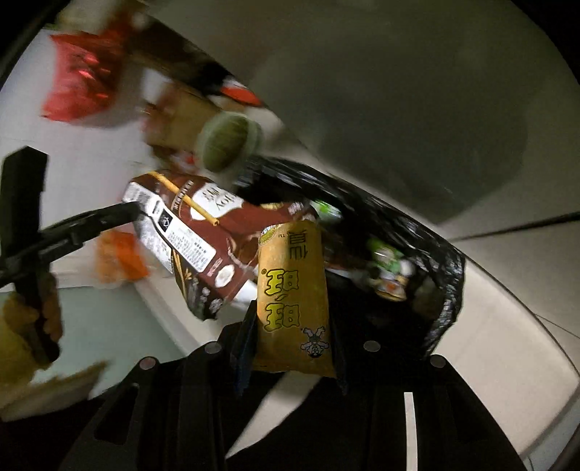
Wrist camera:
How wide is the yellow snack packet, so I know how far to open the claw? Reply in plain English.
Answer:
The estimated width of the yellow snack packet is 3.7 cm.
